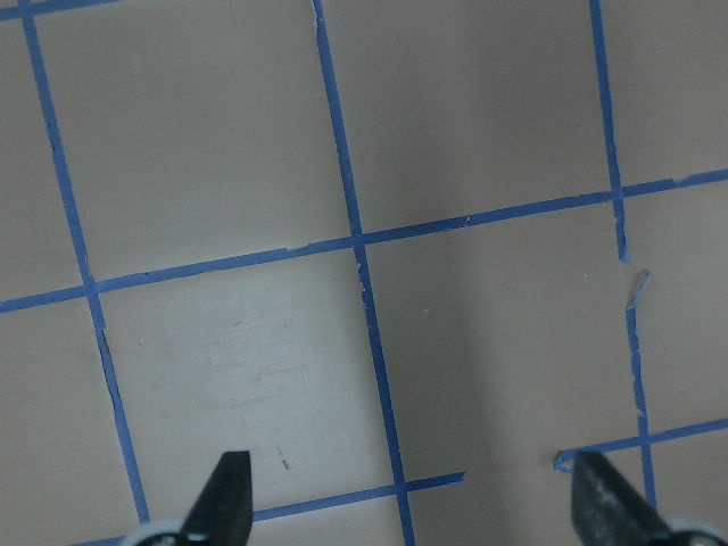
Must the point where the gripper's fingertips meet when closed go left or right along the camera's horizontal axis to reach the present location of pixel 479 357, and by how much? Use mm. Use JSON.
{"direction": "right", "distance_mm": 93}

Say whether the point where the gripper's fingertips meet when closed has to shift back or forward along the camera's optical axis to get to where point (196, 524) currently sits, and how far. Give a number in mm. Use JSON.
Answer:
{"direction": "back", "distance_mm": 49}

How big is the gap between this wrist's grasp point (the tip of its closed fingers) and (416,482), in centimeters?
37.3

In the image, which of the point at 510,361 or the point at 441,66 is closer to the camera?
the point at 441,66

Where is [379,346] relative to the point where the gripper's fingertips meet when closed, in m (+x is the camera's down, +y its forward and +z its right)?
(0.009, 0.328, -0.001)

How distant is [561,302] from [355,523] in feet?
0.943

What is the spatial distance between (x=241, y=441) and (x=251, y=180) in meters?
0.240

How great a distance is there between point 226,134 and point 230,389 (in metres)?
0.229

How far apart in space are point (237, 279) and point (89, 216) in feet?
0.454

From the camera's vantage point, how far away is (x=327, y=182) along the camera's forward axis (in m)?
0.470

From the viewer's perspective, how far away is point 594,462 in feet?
0.443

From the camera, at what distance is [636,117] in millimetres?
479

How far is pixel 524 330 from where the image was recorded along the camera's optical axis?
49.4 centimetres

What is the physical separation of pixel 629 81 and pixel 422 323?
0.945 ft

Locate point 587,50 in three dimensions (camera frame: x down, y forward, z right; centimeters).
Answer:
(-20.1, 47.1, 19.7)

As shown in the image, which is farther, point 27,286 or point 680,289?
point 680,289

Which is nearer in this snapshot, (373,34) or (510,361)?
(373,34)

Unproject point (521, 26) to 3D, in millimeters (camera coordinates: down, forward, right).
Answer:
(-219, 465, 136)

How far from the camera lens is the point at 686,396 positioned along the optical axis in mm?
509

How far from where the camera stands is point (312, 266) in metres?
0.477

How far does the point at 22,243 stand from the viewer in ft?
1.510

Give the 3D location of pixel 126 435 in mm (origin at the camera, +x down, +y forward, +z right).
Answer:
(147, 483, -220)

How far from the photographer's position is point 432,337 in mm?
490

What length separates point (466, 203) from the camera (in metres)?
0.479

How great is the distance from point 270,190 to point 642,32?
1.187 ft
